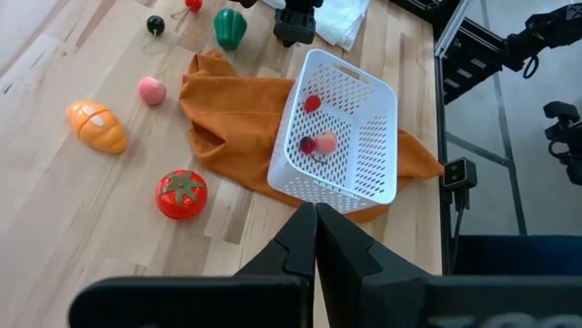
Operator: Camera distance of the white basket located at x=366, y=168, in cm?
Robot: 42.3 cm.
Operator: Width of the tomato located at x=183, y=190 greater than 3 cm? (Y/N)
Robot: Y.
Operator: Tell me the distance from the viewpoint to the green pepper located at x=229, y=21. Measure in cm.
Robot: 43.1 cm.
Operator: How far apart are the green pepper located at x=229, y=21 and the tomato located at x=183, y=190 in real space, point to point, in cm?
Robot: 26.9 cm.
